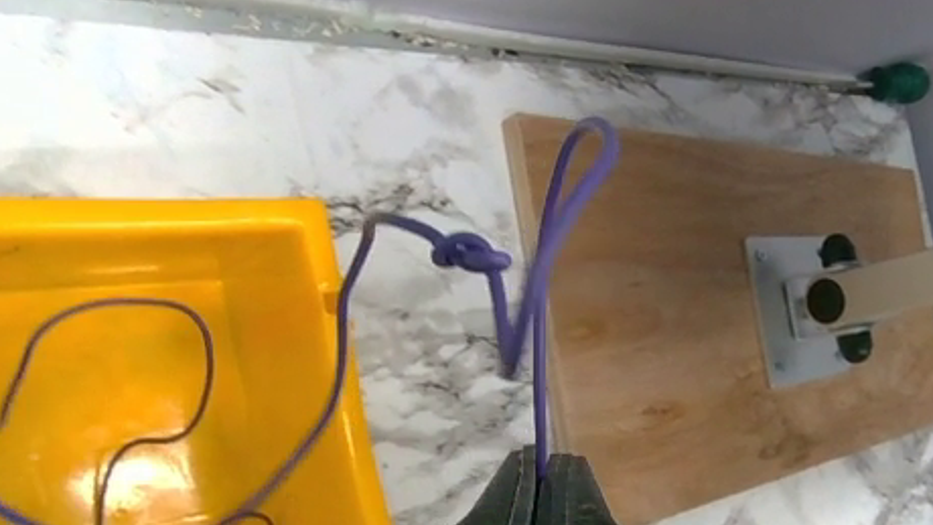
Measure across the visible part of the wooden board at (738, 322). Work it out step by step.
Physical size ≈ 21.9 cm
Opposite edges: (706, 140), (766, 482)
Size in the image = √((766 - 706)² + (482 - 140)²) = 347 px
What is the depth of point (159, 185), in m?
0.30
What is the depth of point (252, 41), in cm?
32.7
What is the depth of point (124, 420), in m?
0.28
